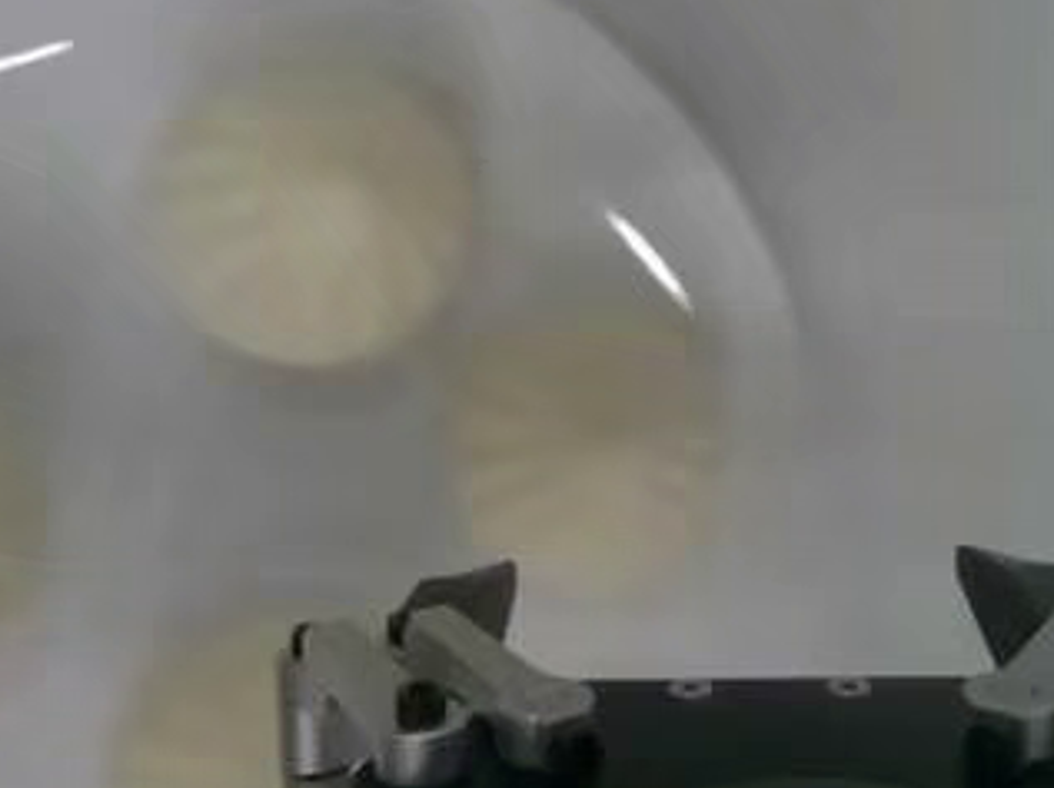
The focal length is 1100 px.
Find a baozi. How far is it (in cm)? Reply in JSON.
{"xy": [314, 217], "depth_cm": 28.5}
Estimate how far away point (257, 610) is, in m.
0.273
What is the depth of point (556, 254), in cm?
31.0
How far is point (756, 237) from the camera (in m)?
0.316
